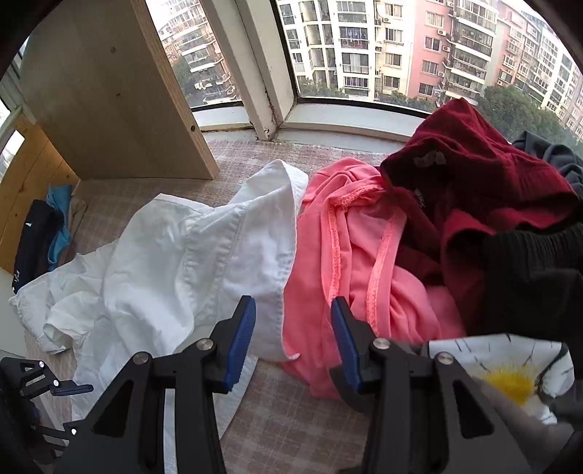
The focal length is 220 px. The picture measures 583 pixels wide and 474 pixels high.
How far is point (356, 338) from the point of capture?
0.237 feet

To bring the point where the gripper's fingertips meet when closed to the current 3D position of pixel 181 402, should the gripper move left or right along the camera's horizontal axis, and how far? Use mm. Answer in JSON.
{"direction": "left", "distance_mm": 30}

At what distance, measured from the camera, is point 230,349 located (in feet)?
0.230

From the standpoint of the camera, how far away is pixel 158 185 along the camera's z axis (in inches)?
10.99

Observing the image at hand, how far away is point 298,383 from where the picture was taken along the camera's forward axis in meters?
0.156

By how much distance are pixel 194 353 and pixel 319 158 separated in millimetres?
244

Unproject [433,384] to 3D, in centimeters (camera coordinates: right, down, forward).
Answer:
(4.5, 4.4, 5.0)

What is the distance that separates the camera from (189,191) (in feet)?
0.876

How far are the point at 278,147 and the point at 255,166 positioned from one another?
0.041 metres

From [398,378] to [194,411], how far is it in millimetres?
56

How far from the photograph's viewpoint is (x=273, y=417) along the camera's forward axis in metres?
0.147

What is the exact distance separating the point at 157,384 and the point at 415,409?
8.4 cm

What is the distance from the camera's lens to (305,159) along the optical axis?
0.256m

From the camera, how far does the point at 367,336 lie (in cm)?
7.3

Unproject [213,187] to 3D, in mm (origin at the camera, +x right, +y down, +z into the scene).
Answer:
(-98, -72, 265)

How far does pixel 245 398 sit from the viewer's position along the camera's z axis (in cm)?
15.5

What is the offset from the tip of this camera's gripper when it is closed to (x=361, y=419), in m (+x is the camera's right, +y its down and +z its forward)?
(0.056, 0.105, 0.005)

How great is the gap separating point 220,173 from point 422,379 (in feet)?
0.954

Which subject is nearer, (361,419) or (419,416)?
(419,416)

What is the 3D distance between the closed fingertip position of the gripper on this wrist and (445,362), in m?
0.091

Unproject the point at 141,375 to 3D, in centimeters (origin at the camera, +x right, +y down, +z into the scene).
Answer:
(-4.7, 4.1, 4.9)

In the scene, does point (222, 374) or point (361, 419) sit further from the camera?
point (361, 419)
